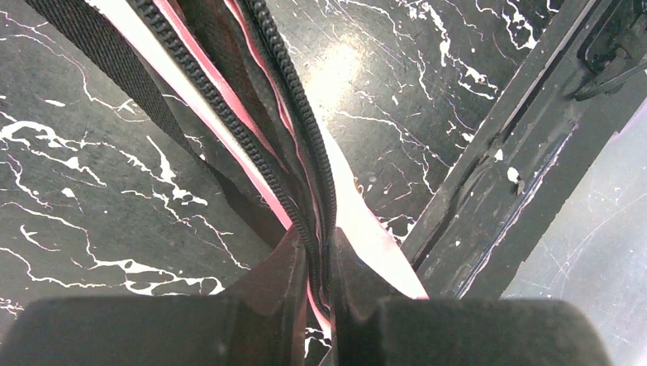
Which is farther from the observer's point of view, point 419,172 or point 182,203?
point 419,172

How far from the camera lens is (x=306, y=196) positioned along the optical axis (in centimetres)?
11.3

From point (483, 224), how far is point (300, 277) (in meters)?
0.330

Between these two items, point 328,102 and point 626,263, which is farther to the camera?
point 626,263

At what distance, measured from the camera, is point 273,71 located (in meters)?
0.093

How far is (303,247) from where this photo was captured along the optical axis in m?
0.113

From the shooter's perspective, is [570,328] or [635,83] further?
[635,83]

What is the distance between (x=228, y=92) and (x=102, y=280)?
239mm

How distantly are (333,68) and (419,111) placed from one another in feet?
0.285

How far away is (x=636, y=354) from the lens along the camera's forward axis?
0.533 metres

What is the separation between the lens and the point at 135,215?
259 mm

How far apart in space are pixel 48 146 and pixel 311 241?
0.215m

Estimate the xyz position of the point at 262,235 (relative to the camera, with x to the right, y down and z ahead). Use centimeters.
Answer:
(-5.0, 4.4, 29.5)

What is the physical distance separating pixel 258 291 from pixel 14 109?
24.0cm

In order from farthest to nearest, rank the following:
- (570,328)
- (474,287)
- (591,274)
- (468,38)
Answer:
(591,274) → (474,287) → (468,38) → (570,328)

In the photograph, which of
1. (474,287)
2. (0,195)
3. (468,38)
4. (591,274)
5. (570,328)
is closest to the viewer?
(570,328)

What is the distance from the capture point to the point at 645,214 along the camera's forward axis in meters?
0.455

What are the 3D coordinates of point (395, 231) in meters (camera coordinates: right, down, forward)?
(0.068, 0.046, 0.336)

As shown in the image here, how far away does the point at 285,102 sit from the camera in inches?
3.84

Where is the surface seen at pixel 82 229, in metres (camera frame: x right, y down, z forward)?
(-0.171, 0.033, 0.250)

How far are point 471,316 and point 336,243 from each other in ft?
0.276

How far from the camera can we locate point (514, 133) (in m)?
0.356

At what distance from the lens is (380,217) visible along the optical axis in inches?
12.86
